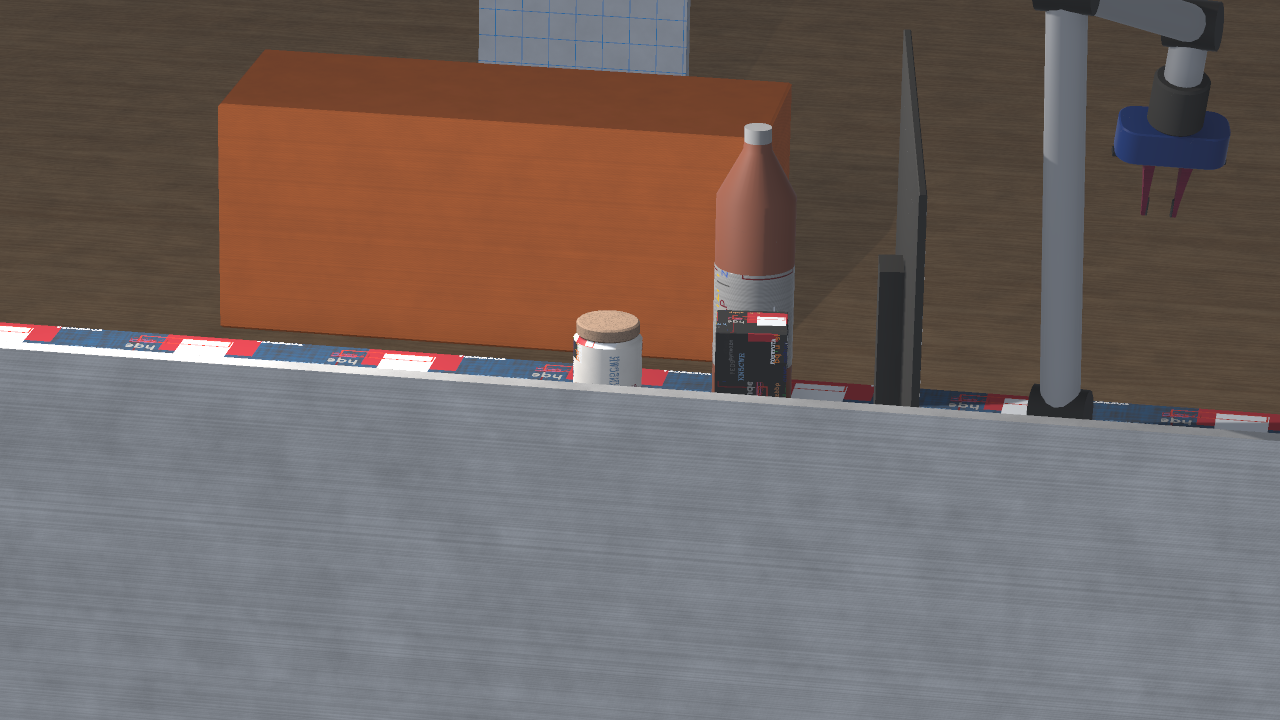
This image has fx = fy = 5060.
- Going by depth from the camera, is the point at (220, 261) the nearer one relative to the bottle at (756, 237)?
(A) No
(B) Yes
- (A)
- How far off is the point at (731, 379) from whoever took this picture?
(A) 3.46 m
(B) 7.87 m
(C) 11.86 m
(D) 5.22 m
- (D)
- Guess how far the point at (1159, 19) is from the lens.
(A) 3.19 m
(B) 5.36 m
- (B)
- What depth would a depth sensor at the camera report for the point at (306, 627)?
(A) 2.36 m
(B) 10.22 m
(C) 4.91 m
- (C)
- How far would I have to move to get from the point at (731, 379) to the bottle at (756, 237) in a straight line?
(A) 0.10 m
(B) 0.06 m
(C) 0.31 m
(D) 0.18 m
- (C)
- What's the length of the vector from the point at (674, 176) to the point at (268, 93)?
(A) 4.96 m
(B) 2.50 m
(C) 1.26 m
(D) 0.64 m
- (D)
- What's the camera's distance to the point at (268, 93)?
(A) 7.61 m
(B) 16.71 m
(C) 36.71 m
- (A)
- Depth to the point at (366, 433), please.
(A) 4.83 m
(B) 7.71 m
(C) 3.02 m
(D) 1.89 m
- (A)
